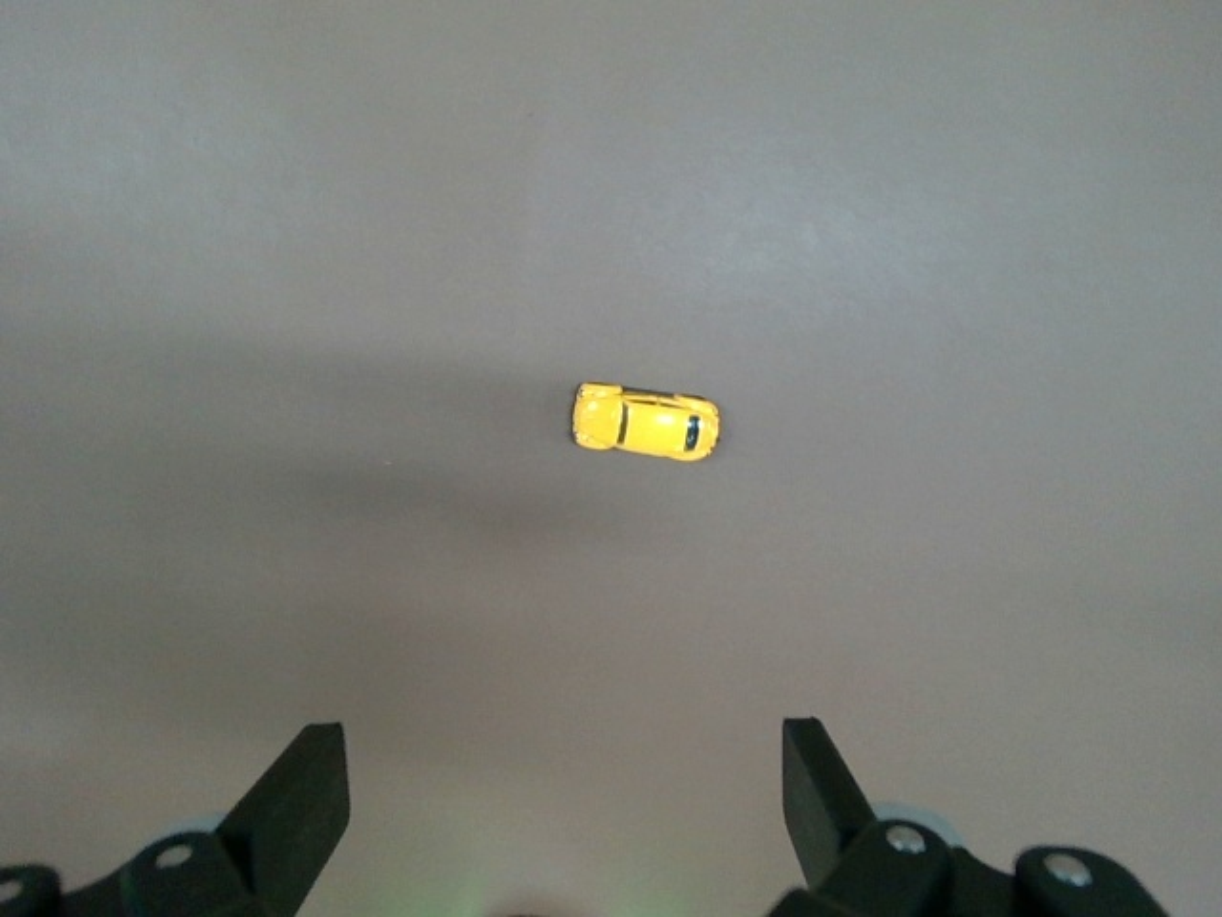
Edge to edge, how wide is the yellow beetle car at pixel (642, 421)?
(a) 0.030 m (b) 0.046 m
b

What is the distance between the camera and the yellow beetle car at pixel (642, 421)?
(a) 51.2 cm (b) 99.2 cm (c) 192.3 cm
a

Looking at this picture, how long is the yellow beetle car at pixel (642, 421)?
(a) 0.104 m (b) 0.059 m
a

